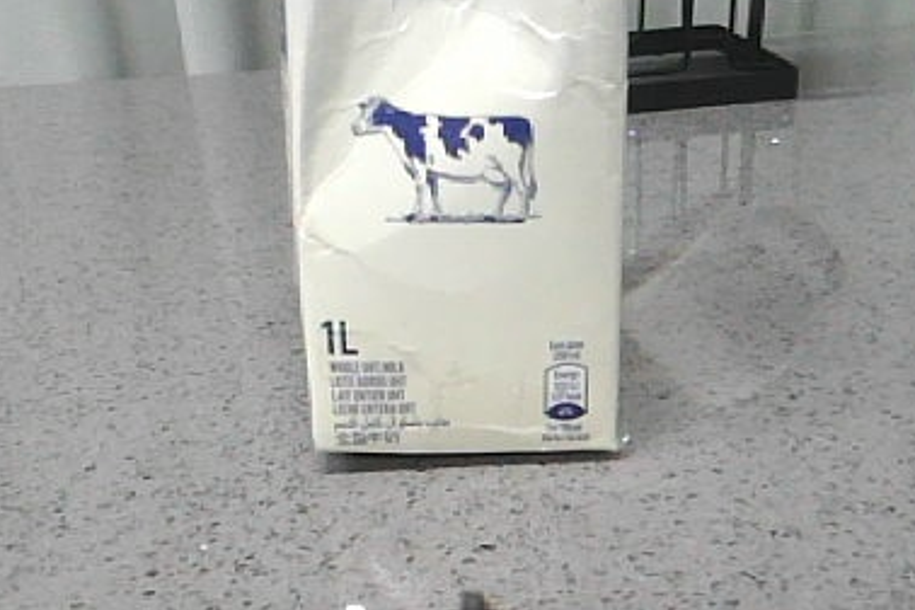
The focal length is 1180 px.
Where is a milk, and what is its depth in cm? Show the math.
Position in the image: (453, 42)
Endpoints: (291, 183), (620, 183)
Apparent size = 620 - 291 = 329 px
Actual size ≈ 7.2 cm
Distance = focal length × actual size / apparent size = 1180 × 7.2 / 329 = 25.8 cm
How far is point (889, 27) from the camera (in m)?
0.722
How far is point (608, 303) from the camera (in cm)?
26.9
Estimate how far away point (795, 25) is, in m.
0.760
